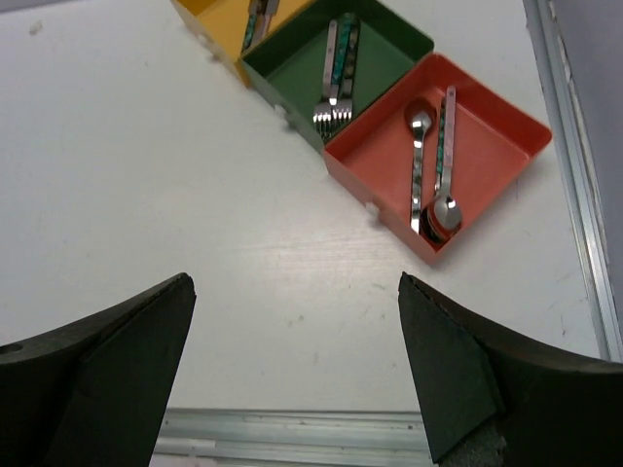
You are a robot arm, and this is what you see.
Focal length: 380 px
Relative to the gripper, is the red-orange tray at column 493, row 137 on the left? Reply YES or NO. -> NO
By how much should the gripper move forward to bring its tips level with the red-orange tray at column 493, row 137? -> Approximately 0.329 meters.
